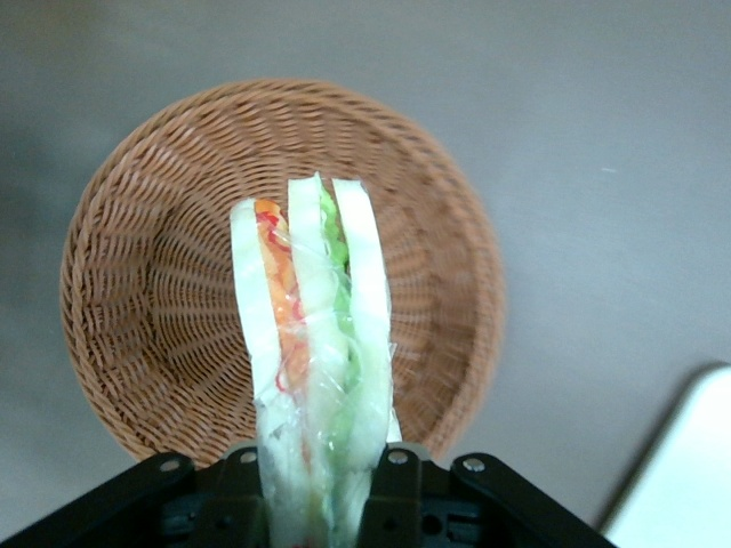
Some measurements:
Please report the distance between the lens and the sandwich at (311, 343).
Approximately 11.9 cm.
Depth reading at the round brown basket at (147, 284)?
Approximately 33.5 cm.
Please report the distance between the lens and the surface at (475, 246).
Approximately 27.8 cm.
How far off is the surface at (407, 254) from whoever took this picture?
Approximately 32.3 cm.
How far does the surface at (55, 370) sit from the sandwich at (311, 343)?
Approximately 33.9 cm.
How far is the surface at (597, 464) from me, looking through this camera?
Approximately 35.5 cm.
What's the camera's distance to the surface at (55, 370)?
Approximately 35.4 cm.
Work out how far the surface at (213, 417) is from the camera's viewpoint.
Approximately 34.4 cm.
